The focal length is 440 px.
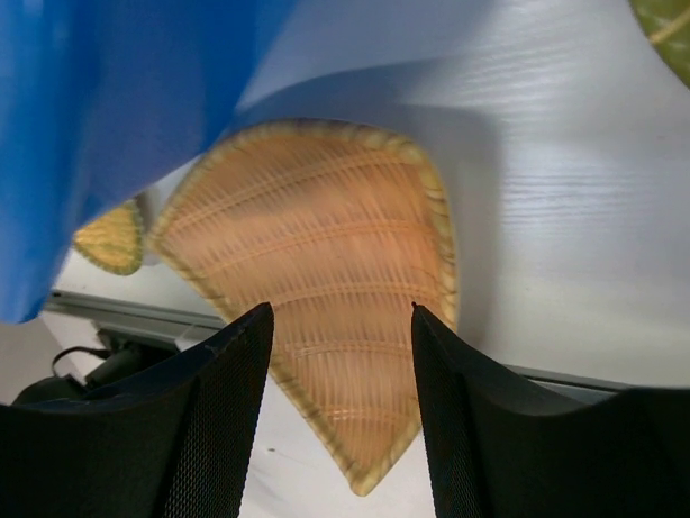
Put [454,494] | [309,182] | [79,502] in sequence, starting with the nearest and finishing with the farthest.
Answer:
[79,502] → [454,494] → [309,182]

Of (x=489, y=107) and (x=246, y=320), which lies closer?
(x=246, y=320)

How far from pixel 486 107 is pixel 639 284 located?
100 millimetres

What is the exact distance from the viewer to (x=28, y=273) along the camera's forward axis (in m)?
0.147

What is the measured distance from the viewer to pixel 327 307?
0.286 m

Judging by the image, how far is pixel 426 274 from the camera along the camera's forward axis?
21.3cm

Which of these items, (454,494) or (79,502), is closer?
(79,502)

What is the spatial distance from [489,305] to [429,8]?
0.144 metres

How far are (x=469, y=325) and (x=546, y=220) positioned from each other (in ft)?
0.261

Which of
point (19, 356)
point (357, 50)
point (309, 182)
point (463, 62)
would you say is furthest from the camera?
point (19, 356)

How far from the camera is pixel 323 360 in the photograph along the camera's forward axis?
0.985 ft

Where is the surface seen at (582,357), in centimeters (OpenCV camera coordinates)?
(11.9, 5.0, 21.6)

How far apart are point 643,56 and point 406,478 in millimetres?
331

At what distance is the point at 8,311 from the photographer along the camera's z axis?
7.21 inches

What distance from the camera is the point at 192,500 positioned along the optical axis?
0.081 meters

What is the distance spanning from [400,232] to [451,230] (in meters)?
0.041

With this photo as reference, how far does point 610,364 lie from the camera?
8.25 inches

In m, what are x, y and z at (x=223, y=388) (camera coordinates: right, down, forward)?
(-0.027, 0.028, 0.097)

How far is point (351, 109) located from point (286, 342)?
0.551 ft

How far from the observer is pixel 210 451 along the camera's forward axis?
0.090m

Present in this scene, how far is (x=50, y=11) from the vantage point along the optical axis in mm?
69

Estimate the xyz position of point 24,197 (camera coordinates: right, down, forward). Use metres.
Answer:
(-0.080, -0.015, 0.111)

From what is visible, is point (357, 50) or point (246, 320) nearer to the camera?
point (246, 320)
